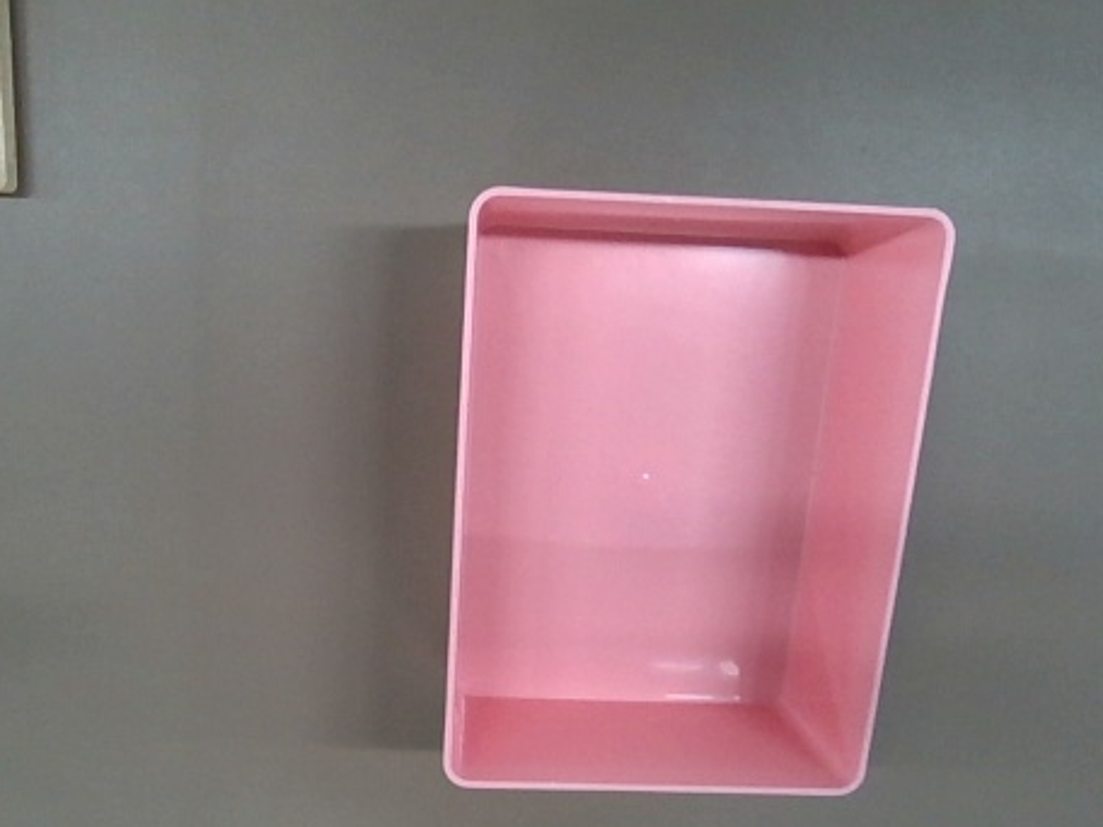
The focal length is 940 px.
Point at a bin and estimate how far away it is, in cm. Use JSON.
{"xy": [881, 523], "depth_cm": 51.2}
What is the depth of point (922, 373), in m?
0.476
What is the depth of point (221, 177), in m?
0.542
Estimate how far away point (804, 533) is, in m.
0.601
